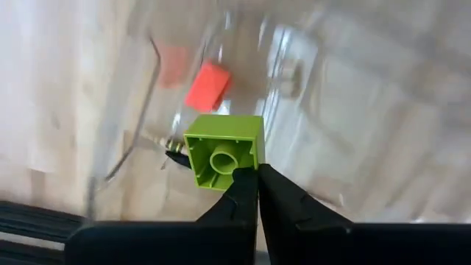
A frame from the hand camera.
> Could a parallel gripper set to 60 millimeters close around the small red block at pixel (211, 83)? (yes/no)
Yes.
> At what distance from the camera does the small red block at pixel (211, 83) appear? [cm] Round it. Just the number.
19
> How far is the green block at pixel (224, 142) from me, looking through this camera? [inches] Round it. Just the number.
4
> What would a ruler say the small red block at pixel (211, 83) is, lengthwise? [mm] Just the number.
38
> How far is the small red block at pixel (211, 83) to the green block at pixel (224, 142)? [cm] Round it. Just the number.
9
